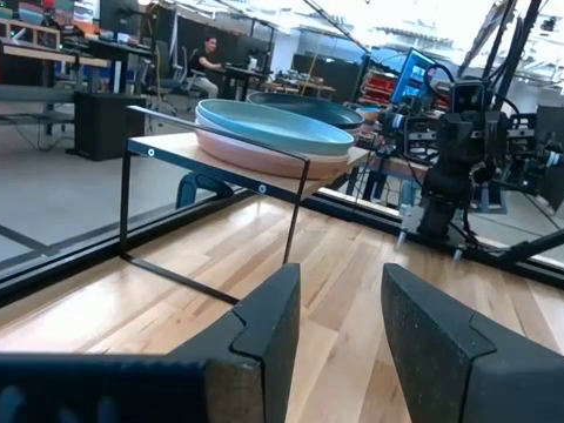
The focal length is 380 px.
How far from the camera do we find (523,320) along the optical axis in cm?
51.7

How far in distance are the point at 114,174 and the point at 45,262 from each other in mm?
3193

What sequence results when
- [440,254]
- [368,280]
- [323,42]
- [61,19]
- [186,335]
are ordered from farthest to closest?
1. [323,42]
2. [61,19]
3. [440,254]
4. [368,280]
5. [186,335]

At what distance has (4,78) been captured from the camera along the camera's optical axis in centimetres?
319.6

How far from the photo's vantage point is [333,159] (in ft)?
1.335

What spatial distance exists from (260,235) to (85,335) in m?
0.316

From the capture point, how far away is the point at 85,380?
0.120ft

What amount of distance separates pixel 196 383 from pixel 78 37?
169.44 inches

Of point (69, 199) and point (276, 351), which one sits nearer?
point (276, 351)

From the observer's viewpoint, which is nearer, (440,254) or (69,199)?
(440,254)

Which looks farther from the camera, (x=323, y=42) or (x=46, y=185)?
(x=323, y=42)

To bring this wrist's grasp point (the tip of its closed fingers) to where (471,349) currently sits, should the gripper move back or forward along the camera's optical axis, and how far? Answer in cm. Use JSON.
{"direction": "back", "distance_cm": 5.0}

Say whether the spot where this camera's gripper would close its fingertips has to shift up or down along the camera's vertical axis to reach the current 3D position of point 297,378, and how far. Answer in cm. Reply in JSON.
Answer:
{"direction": "down", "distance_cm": 12.9}

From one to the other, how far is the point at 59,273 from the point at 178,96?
4.751 metres

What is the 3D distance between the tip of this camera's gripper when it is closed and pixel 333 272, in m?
0.448

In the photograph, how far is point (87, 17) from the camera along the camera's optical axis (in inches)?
150.10

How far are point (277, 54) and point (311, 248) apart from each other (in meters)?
4.431

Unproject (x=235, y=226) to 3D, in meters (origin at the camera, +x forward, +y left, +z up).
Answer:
(0.634, 0.075, -0.024)

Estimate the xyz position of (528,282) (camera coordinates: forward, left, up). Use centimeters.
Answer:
(65.1, -44.6, -12.9)

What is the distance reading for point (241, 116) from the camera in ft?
1.709

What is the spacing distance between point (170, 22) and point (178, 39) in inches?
7.29

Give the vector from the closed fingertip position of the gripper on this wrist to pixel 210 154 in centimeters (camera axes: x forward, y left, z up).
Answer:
(28.3, 8.9, 7.7)

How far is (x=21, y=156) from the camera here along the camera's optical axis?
3.287m

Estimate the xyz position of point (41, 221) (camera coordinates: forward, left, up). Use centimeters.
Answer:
(234.1, 141.0, -5.9)

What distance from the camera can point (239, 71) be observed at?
459.6 centimetres

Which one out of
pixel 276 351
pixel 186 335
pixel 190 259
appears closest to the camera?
pixel 276 351

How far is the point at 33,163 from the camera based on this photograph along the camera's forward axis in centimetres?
320.1
